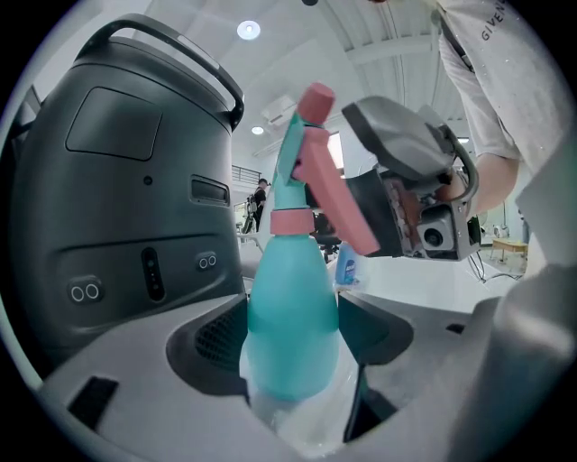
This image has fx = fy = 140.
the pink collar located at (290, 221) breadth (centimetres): 1.5
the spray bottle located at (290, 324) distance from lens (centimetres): 6.6
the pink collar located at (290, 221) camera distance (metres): 0.079
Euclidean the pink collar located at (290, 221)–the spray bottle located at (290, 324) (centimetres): 5.8
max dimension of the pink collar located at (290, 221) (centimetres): 2.6
